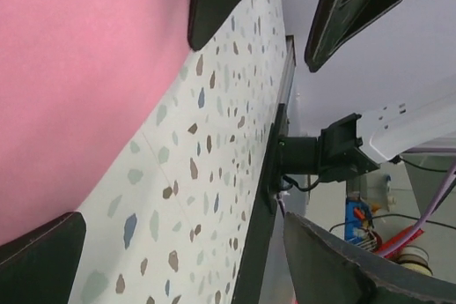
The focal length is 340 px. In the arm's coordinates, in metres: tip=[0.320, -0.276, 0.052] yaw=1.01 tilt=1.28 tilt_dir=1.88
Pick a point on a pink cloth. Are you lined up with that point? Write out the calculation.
Pink cloth: pixel (47, 49)
Going straight down, the gripper lands at: (95, 211)
Offset right in the picture ~ -0.031 m
Offset up in the picture ~ 0.069 m
Picture right, in the arm's axes = (cos(yaw), sin(yaw)) = (cos(1.01), sin(1.01)) = (0.532, 0.847)
Picture up, in the arm's axes = (-sin(yaw), cos(yaw)) = (-0.847, 0.532)
Move = offset right * picture right + offset up * picture up = -0.031 * (0.532, 0.847) + 0.069 * (-0.847, 0.532) = (-0.075, 0.010) m
Goal = tip + move = (0.320, -0.276) + (-0.075, 0.010) = (0.245, -0.266) m
Length of the move = sqrt((-0.075)**2 + 0.010**2) = 0.076 m
Lined up (within 0.02 m)? 0.076 >= 0.02, so no
